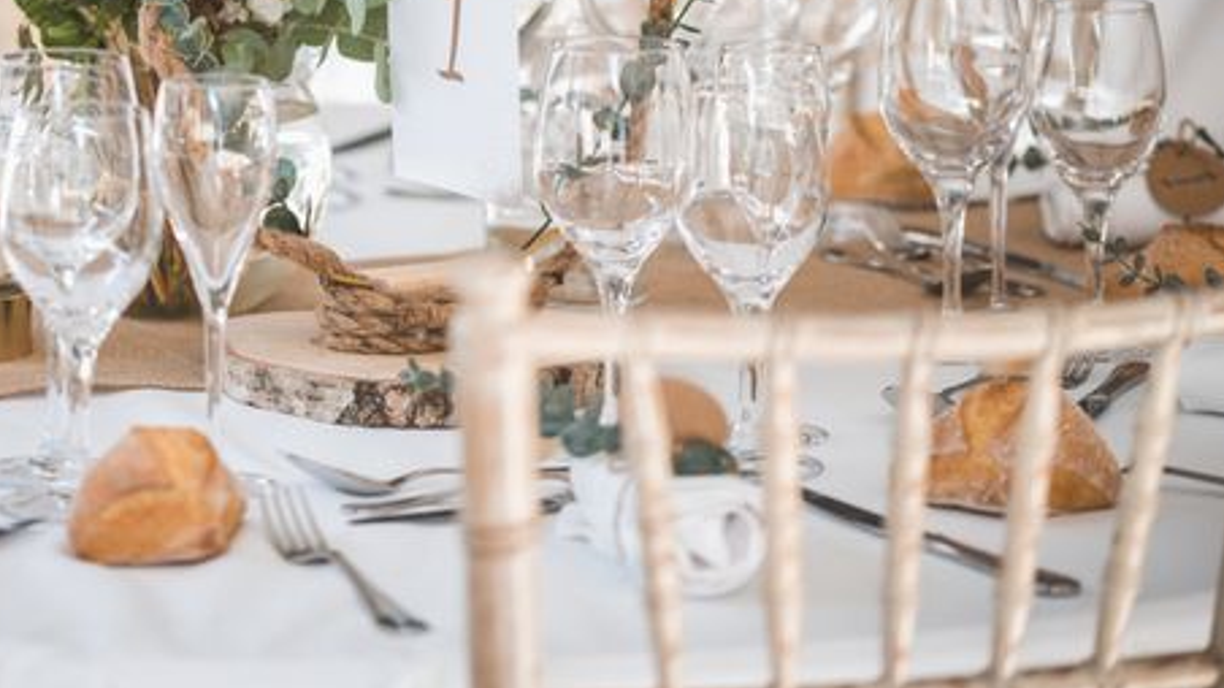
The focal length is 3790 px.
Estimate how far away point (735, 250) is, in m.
1.786
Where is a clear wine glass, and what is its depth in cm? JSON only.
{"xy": [74, 247], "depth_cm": 166.8}
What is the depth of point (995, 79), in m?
1.963
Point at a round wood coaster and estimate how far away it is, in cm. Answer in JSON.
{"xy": [345, 377], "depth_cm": 180.4}
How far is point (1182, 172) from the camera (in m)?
2.125
